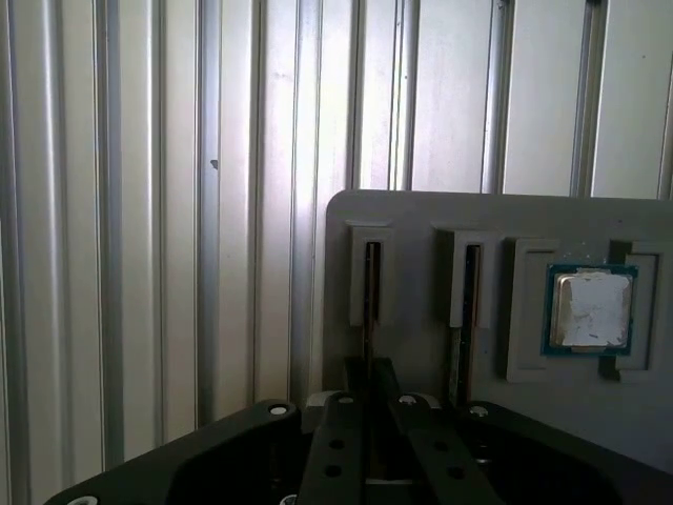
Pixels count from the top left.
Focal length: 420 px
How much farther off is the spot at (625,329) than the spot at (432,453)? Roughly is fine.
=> 8 centimetres
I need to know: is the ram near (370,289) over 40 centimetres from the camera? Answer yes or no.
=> No
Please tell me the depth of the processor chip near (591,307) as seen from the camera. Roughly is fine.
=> 16 centimetres
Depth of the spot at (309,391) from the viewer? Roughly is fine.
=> 18 centimetres
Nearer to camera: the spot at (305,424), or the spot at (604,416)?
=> The spot at (305,424)
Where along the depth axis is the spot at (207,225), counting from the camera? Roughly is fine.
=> 17 centimetres
